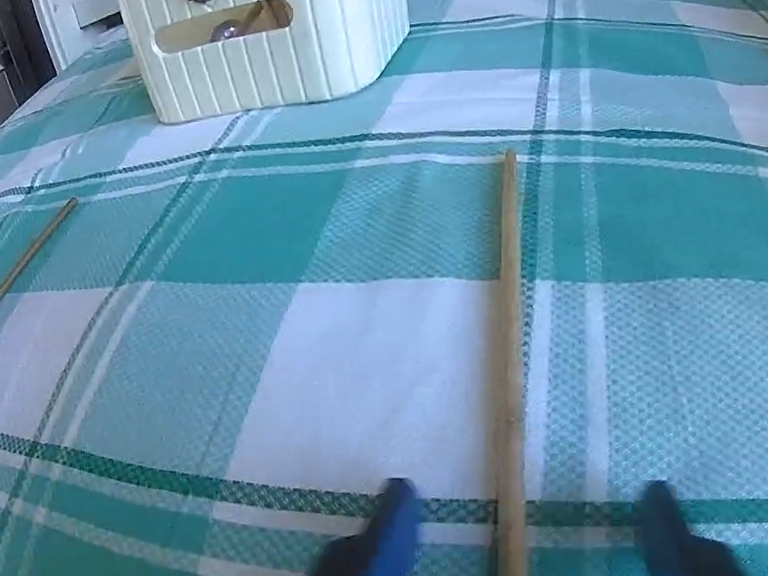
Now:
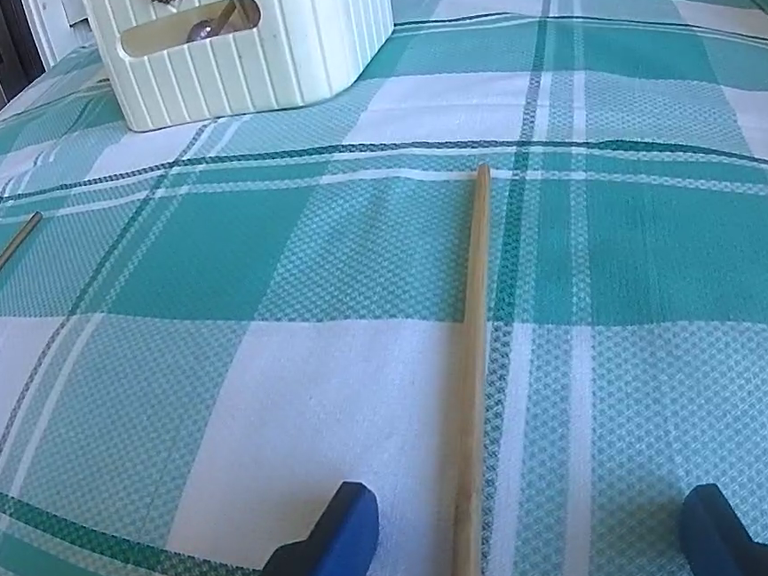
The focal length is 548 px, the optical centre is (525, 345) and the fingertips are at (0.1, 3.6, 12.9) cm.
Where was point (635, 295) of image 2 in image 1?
[640, 258]
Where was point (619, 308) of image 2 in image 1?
[627, 269]
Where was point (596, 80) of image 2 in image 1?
[600, 76]
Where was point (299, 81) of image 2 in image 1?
[327, 76]
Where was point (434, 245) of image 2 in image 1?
[466, 217]
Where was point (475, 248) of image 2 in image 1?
[507, 219]
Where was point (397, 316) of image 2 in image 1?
[434, 275]
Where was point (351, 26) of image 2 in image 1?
[374, 26]
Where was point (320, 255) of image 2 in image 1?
[360, 227]
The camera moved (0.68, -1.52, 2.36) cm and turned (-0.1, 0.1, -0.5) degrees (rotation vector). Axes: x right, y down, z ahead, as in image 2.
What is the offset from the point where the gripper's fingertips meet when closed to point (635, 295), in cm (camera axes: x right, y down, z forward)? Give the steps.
In image 1: (640, 258)
Lens distortion: small
Corrected for the turn = (640, 258) rotated by (0.1, -0.1, 0.5) degrees = (640, 258)
Disparity in y = 258 - 295 = -37 px
Pixels from centre = 258 - 345 = -87 px
Depth = (focal length * move down - pixels from centre * move ahead) / disparity = (548 * (-1.52) - (-87) * 2.36) / (-37) = (-832.96 - (-205.32)) / (-37) = -627.64 / (-37) = 17.0 cm
Right of the camera = (x - centre x) * depth / focal length = (635 - 525) * 17.0 / 548 = 3.4 cm
Down from the camera = (y - centre y) * depth / focal length = (295 - 345) * 17.0 / 548 = -1.6 cm
From the fingertips = (right, down, depth) - fingertips = (3.4, -1.6, 17.0) - (0.1, 3.6, 12.9) = (3.3, -5.2, 4.1) cm
Between the fingers? no
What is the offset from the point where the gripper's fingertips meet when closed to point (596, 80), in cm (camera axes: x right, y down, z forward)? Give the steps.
In image 1: (600, 76)
Lens distortion: too large to triangulate
Depth by eye ~ 25.2 cm
Right of the camera ~ 3.6 cm
Down from the camera ~ -13.4 cm
From the fingertips = (right, down, depth) - fingertips = (3.6, -13.4, 25.2) - (0.1, 3.6, 12.9) = (3.5, -17.0, 12.3) cm
Between the fingers? no
